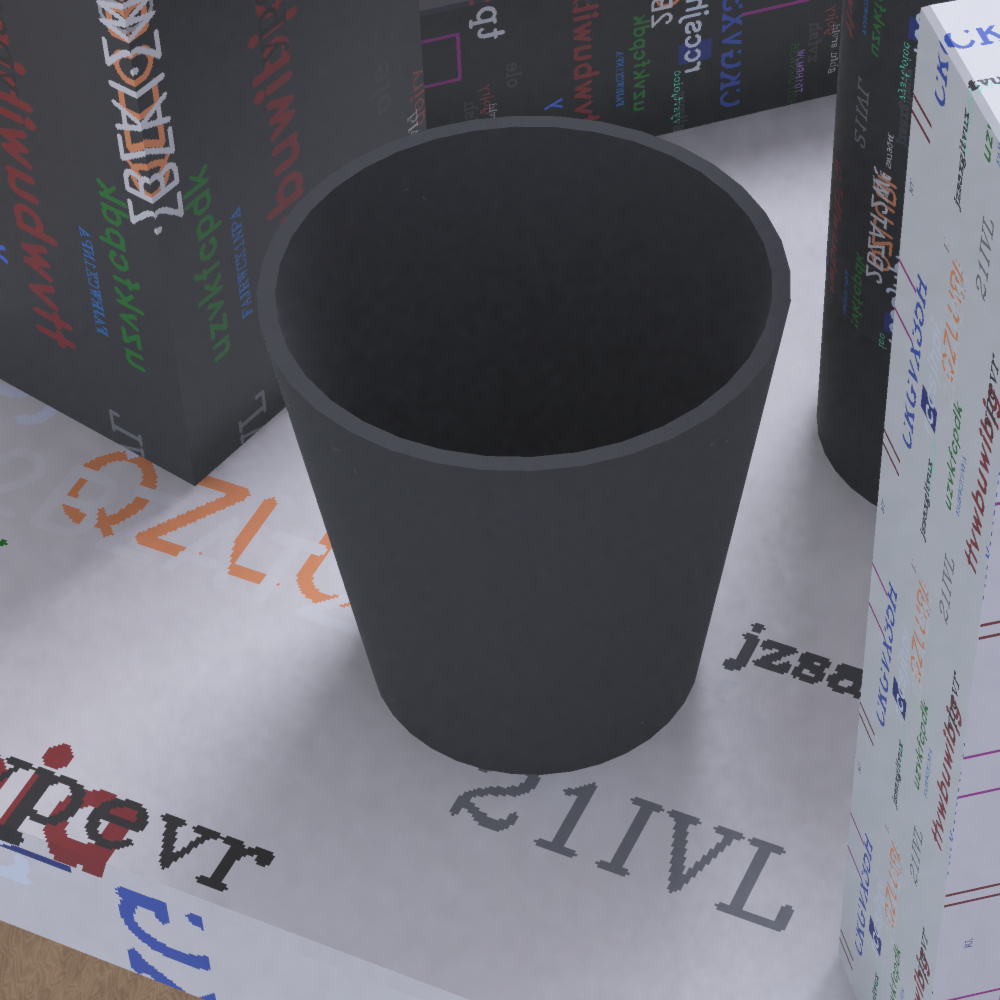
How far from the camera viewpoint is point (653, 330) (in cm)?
51.6

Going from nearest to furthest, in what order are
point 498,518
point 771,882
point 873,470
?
point 498,518, point 771,882, point 873,470

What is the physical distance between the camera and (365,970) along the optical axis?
0.488 meters

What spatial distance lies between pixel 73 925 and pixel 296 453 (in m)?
0.106

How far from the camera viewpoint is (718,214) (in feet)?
1.610

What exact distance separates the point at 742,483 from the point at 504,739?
63 millimetres

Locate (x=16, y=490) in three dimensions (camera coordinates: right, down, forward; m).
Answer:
(-0.094, -0.002, 0.568)

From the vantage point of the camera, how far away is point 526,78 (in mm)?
615

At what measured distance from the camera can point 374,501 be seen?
1.517 feet

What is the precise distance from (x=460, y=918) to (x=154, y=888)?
53 millimetres

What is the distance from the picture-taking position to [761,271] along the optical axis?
1.572 ft

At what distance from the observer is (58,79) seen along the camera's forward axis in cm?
51.1

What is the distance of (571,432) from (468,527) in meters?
0.085

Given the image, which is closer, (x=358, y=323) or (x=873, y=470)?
(x=358, y=323)

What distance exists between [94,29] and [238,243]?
0.061 meters

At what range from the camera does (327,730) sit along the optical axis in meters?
0.524

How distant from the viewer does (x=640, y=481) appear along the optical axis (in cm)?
45.2

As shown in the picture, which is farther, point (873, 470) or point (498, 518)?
point (873, 470)

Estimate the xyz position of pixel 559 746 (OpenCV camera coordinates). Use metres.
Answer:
(0.010, 0.043, 0.508)

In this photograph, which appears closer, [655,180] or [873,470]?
[655,180]

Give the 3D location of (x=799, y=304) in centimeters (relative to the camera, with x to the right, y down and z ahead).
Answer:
(6.1, -4.0, 59.9)

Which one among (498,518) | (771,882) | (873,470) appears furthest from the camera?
(873,470)

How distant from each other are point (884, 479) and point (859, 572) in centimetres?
14.4
